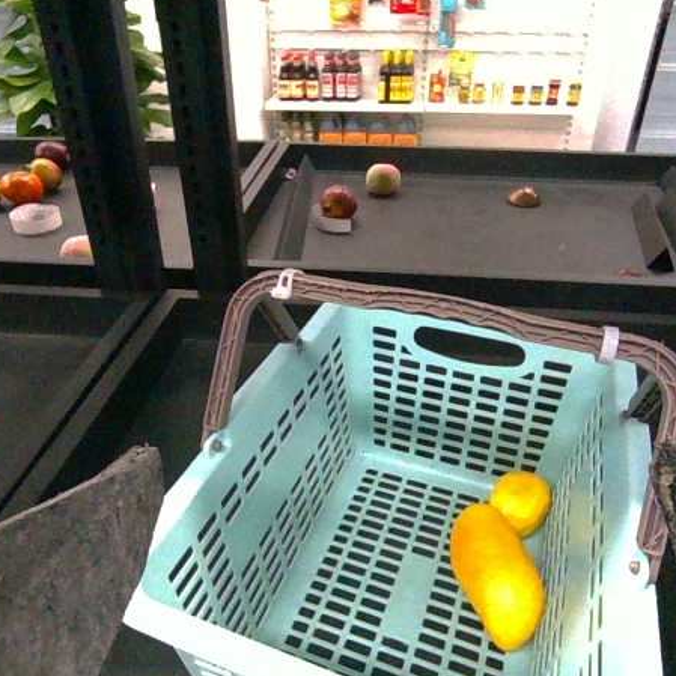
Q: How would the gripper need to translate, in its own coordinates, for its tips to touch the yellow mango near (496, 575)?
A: right 11.8 cm, down 35.3 cm, forward 25.0 cm
